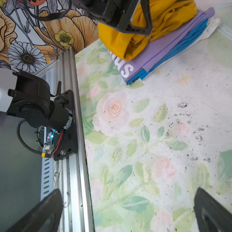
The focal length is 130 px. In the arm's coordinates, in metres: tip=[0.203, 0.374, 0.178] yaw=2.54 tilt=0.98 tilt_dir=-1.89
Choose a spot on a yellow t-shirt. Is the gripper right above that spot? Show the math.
Yellow t-shirt: pixel (168, 10)
Spot straight below the gripper: (163, 191)
Gap right in the image ≈ 0.062 m
Gap up in the image ≈ 0.324 m
Image right, in the arm's axes = (cos(yaw), sin(yaw)) = (cos(2.54), sin(2.54)) = (-0.824, 0.566)
Image up, in the arm's axes = (-sin(yaw), cos(yaw)) = (-0.566, -0.824)
Move = gap right × image right + gap up × image up = 0.062 × (-0.824, 0.566) + 0.324 × (-0.566, -0.824) = (-0.234, -0.232) m
Goal = tip + move = (0.203, 0.374) + (-0.234, -0.232) = (-0.031, 0.142) m
Length of the move = √((-0.234)² + (-0.232)²) = 0.330 m
Lined up (within 0.02 m)? 0.330 ≥ 0.02, so no
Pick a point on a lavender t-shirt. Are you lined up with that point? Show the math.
Lavender t-shirt: pixel (157, 50)
Spot straight below the gripper: (163, 191)
Gap right in the image ≈ 0.028 m, ignoring height (the point only appears left of the landing spot because of the viewpoint)
Gap up in the image ≈ 0.263 m
Image right, in the arm's axes = (cos(yaw), sin(yaw)) = (cos(2.54), sin(2.54)) = (-0.824, 0.566)
Image up, in the arm's axes = (-sin(yaw), cos(yaw)) = (-0.566, -0.824)
Move = gap right × image right + gap up × image up = 0.028 × (-0.824, 0.566) + 0.263 × (-0.566, -0.824) = (-0.172, -0.201) m
Goal = tip + move = (0.203, 0.374) + (-0.172, -0.201) = (0.031, 0.173) m
Length of the move = √((-0.172)² + (-0.201)²) = 0.265 m
Lined up (within 0.02 m)? 0.265 ≥ 0.02, so no
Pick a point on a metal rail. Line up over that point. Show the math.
Metal rail: pixel (82, 152)
Spot straight below the gripper: (163, 191)
Gap right in the image ≈ -0.186 m
Gap up in the image ≈ 0.080 m
Image right, in the arm's axes = (cos(yaw), sin(yaw)) = (cos(2.54), sin(2.54)) = (-0.824, 0.566)
Image up, in the arm's axes = (-sin(yaw), cos(yaw)) = (-0.566, -0.824)
Move = gap right × image right + gap up × image up = -0.186 × (-0.824, 0.566) + 0.080 × (-0.566, -0.824) = (0.108, -0.171) m
Goal = tip + move = (0.203, 0.374) + (0.108, -0.171) = (0.311, 0.203) m
Length of the move = √(0.108² + (-0.171)²) = 0.202 m
Already lined up (within 0.02 m)? 0.202 ≥ 0.02, so no
